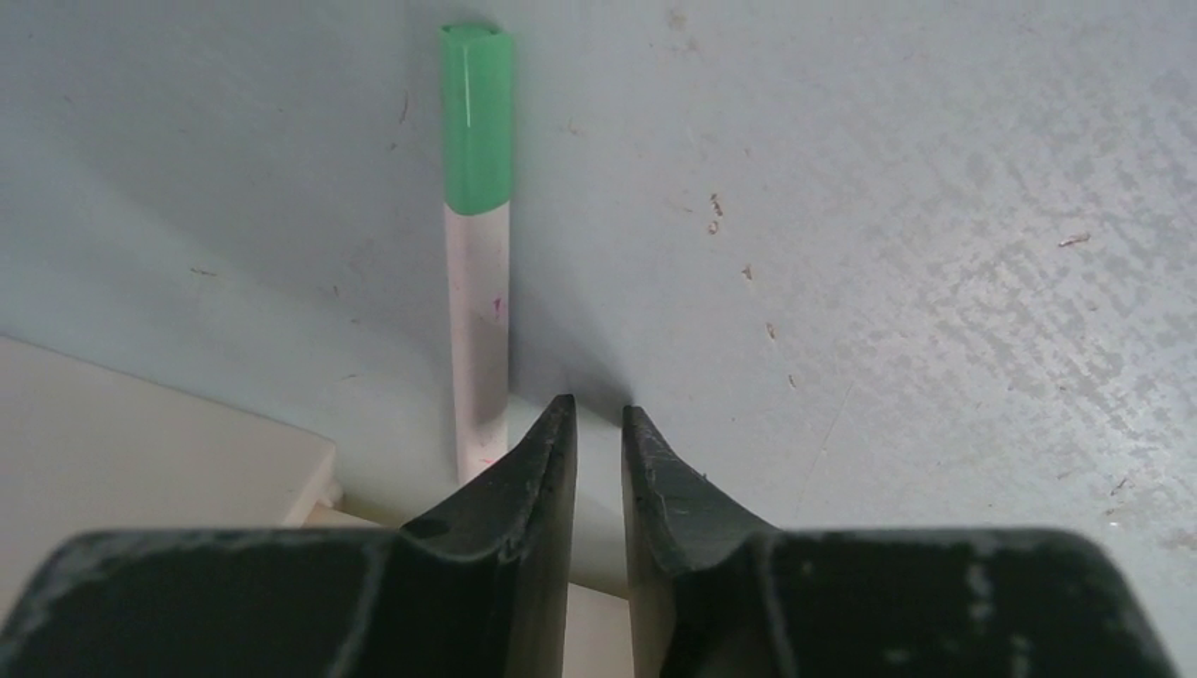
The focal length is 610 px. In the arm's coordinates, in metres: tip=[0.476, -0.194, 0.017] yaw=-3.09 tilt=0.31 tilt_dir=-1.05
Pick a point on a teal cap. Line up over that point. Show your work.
Teal cap: at (476, 45)
Going straight down, the gripper lands at: (596, 408)
Gap right in the picture ≈ -0.017 m
Gap up in the picture ≈ 0.084 m
Picture right, in the arm's axes = (cos(yaw), sin(yaw)) = (cos(-3.09), sin(-3.09)) = (-0.999, -0.052)
Picture up, in the arm's axes = (-sin(yaw), cos(yaw)) = (0.052, -0.999)
Move = gap right * picture right + gap up * picture up = -0.017 * (-0.999, -0.052) + 0.084 * (0.052, -0.999) = (0.021, -0.083) m
Goal = tip + move = (0.476, -0.194) + (0.021, -0.083) = (0.497, -0.277) m
Distance to move = sqrt(0.021^2 + (-0.083)^2) = 0.086 m
Lined up before moving (within 0.02 m)? 0.086 >= 0.02, so no
